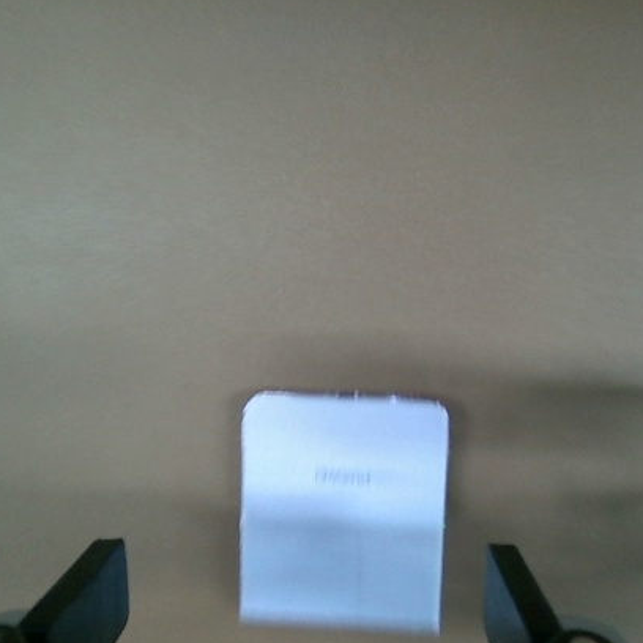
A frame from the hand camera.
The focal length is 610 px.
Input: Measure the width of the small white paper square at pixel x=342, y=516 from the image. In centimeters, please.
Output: ~7.1 cm.
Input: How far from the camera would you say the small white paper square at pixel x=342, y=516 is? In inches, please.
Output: ~8.5 in.
